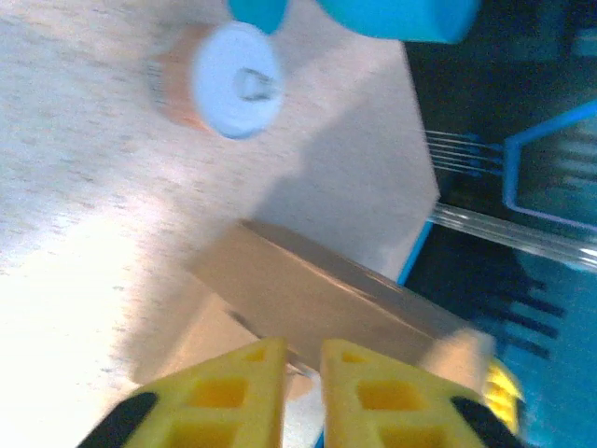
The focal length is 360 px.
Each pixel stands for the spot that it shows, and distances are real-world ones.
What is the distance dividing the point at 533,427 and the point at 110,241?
2.455 feet

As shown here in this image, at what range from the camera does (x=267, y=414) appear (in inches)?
2.33

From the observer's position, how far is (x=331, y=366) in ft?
0.243

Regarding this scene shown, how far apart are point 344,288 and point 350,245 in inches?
12.50

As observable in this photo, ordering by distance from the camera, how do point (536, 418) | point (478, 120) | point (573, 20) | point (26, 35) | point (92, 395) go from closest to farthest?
1. point (26, 35)
2. point (92, 395)
3. point (573, 20)
4. point (478, 120)
5. point (536, 418)

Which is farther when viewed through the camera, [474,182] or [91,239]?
[474,182]

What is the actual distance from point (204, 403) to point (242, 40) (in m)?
0.224

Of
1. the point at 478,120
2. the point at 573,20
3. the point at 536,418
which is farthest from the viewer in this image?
the point at 536,418

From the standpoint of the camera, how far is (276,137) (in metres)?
0.372

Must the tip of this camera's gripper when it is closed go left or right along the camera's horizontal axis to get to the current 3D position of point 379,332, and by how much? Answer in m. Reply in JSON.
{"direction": "right", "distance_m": 0.048}

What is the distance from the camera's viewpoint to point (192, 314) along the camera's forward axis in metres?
0.357

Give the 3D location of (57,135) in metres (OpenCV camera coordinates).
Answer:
(-0.150, -0.054, 0.223)

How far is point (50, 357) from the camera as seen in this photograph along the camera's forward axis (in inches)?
10.28

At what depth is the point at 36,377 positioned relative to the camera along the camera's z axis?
0.846ft

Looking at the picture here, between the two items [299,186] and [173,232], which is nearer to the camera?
[173,232]

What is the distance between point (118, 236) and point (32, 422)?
149 millimetres

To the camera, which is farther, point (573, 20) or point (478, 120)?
point (478, 120)

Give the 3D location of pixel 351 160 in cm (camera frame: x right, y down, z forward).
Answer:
(7.2, -8.6, 49.5)

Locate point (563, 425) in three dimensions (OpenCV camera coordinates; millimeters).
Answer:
(456, 346, 618)

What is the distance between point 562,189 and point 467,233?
251 mm

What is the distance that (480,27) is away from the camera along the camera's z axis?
431 millimetres

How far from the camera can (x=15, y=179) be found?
8.41 inches

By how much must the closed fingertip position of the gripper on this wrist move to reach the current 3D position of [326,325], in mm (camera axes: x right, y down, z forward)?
(18, 34, 149)

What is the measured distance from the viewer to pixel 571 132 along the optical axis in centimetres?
49.8

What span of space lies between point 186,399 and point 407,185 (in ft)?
2.143

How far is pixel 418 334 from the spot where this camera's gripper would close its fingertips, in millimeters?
138

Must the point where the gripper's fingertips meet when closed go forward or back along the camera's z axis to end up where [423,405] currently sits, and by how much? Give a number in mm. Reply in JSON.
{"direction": "back", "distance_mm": 32}
